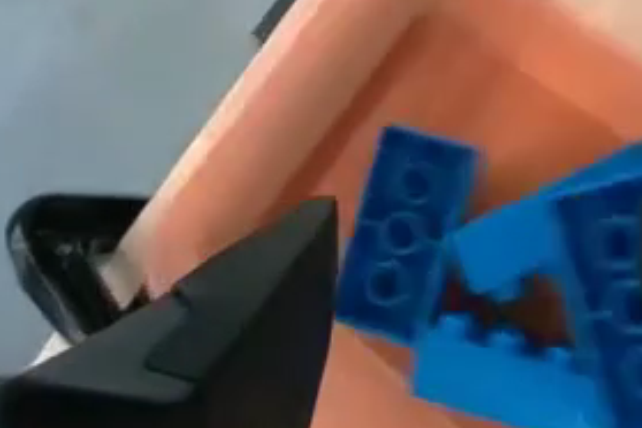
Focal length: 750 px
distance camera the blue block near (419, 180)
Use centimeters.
22.4 centimeters.
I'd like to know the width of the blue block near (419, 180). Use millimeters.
26 millimeters.
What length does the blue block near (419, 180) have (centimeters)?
6.0 centimeters.
